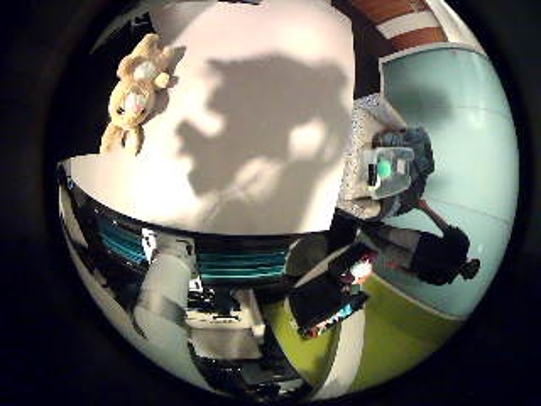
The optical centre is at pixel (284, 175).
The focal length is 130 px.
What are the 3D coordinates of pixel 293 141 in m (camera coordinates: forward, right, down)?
(0.233, 0.011, -0.057)

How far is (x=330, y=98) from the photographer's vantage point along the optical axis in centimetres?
25.8

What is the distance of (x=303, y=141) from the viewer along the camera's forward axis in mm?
242

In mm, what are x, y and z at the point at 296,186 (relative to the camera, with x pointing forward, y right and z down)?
(248, 19, 29)

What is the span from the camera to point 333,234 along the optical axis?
1.43 metres

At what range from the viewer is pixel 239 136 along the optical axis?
0.19 meters

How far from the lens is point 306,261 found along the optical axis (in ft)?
4.24

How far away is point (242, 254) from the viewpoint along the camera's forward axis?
0.859 feet

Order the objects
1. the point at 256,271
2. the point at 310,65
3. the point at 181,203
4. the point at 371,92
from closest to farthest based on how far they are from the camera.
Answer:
the point at 181,203 → the point at 310,65 → the point at 256,271 → the point at 371,92

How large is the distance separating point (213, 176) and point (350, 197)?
840mm

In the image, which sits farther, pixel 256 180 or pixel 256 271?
pixel 256 271

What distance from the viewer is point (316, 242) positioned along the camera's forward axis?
4.315ft

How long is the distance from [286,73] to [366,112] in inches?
33.62

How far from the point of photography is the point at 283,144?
0.23 metres

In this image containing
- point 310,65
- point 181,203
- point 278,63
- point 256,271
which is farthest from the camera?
point 256,271

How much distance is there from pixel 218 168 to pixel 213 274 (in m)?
0.28

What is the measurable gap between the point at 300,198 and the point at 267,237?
0.13m

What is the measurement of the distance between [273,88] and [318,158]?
0.534 ft

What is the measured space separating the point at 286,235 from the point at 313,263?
4.753 ft

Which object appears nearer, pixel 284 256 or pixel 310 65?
pixel 310 65

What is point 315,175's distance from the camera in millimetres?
263

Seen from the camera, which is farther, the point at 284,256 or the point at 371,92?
the point at 371,92

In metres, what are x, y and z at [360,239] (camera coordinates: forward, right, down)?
(1.600, 1.108, 1.013)
